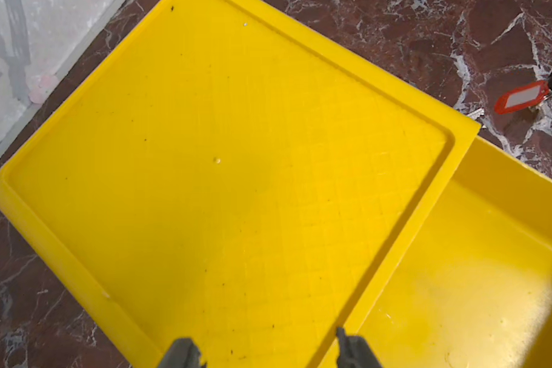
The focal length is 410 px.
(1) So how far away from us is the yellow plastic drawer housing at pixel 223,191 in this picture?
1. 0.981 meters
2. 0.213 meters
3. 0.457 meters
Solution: 2
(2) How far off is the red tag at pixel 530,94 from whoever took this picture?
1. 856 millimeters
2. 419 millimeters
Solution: 2
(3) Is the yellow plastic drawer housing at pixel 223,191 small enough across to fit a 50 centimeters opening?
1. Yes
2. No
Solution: 1
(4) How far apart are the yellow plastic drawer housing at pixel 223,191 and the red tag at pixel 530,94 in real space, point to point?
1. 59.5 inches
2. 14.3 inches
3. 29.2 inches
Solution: 2
